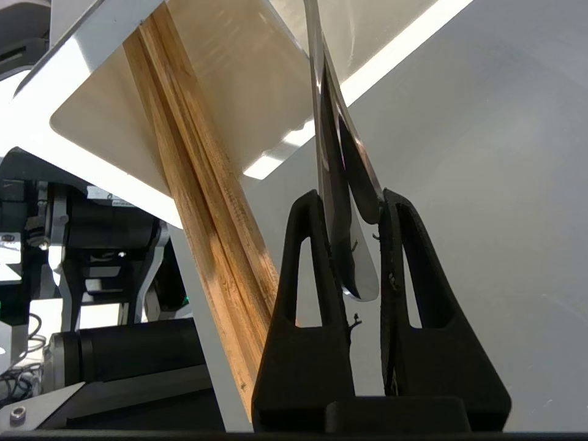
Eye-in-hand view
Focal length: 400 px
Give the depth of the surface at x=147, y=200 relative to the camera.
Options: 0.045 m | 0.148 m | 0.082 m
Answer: 0.148 m
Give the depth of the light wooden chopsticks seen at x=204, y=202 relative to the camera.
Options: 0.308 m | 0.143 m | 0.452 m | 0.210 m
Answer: 0.143 m
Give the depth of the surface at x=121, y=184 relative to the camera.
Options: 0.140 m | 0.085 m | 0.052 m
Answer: 0.140 m
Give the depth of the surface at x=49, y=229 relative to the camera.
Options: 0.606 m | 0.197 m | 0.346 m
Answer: 0.606 m
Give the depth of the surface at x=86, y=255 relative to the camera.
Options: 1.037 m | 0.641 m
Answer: 0.641 m
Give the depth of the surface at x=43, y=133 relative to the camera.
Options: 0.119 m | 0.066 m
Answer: 0.119 m
